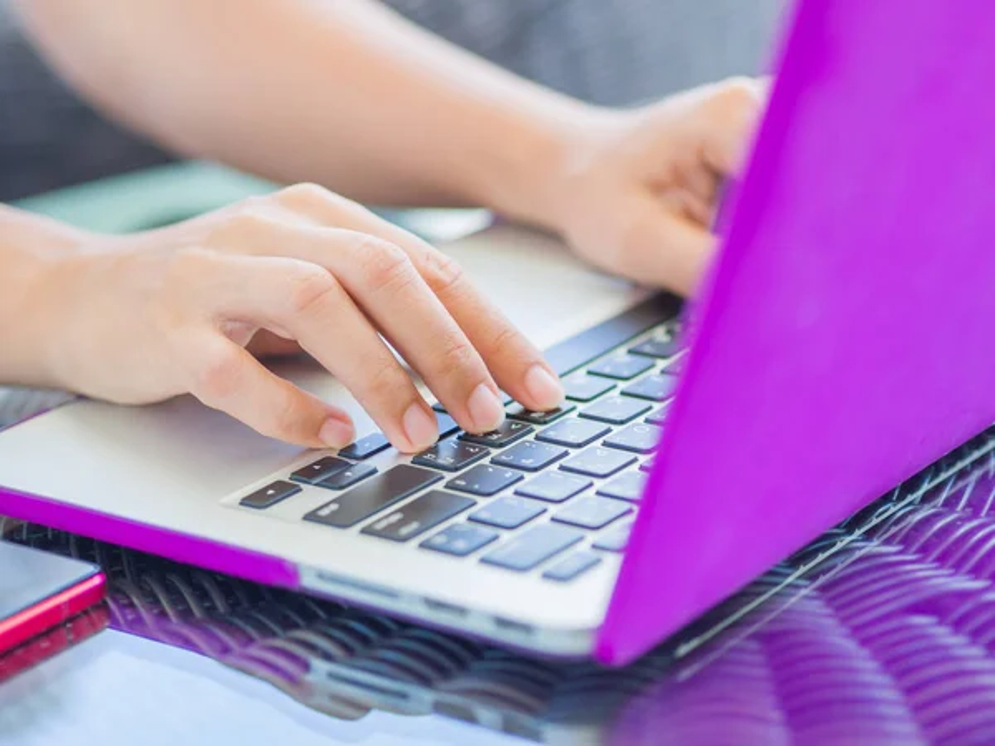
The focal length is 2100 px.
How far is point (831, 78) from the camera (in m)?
0.515
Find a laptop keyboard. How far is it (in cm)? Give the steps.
Position in the image: (514, 474)
Edges: (239, 504), (660, 431)
Apparent span = √((660 - 239)² + (504 - 431)²) = 427 px
Real span ≈ 13.6 cm
Distance = focal length · real span / apparent span = 2100 · 13.6 / 427 = 66.9 cm
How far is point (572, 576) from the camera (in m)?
0.598
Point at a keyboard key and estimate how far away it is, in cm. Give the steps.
Position in the image: (373, 496)
Edges: (305, 519), (440, 474)
Apparent span = √((440 - 305)² + (519 - 474)²) = 142 px
Real span ≈ 4.5 cm
Distance = focal length · real span / apparent span = 2100 · 4.5 / 142 = 66.5 cm
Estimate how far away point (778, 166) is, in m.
0.519
